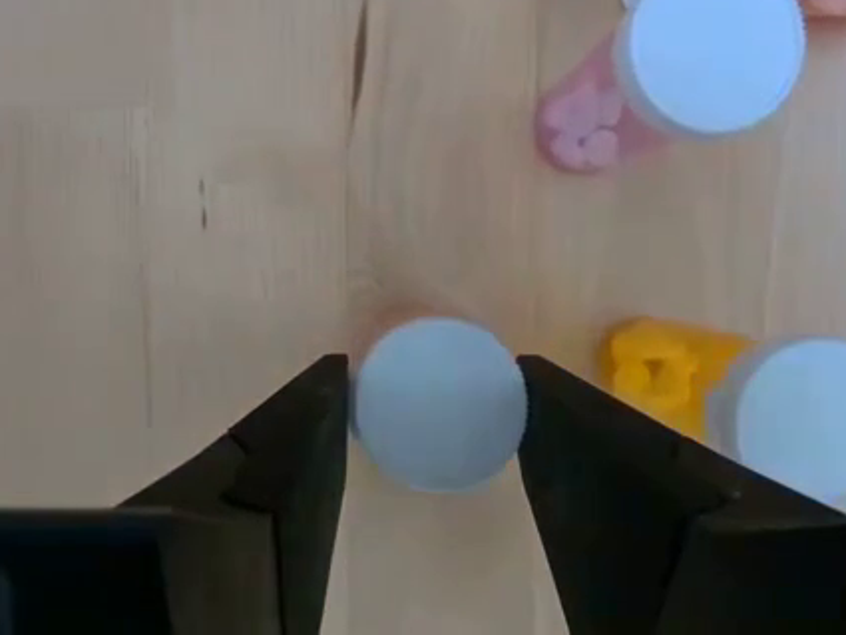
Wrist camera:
Input: Gust hitting the orange bottle at (813, 423) on its centre-facing side: would it move right or left in the photo?
Output: Right
Input: Cutting the print down the middle and keeping only the left piece, would you still have most of the orange bottle at (813, 423)?
Output: No
